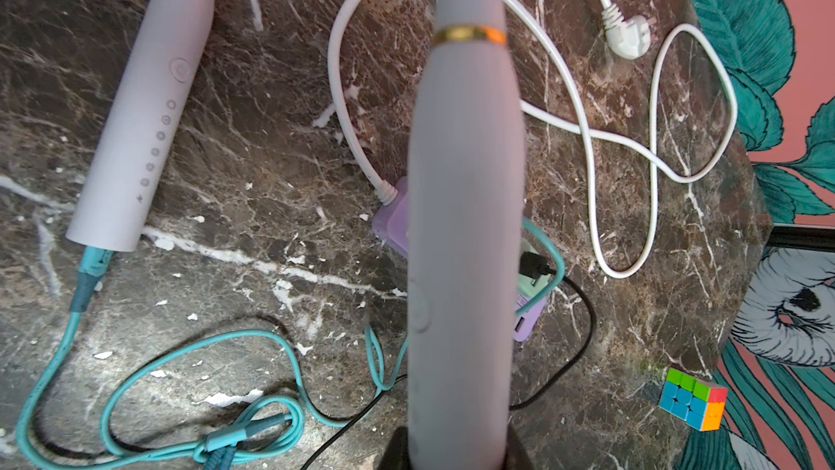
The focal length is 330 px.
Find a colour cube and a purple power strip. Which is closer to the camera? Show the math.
Colour cube: pixel (692, 398), depth: about 44.8 cm
Purple power strip: pixel (391, 220), depth: about 21.4 cm
Compare the depths: 21.4 < 44.8
Closer to the camera: purple power strip
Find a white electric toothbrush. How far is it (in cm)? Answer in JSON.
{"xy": [130, 158], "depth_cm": 15.5}
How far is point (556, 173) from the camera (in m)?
0.323
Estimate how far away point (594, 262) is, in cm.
37.0
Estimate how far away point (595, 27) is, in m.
0.325
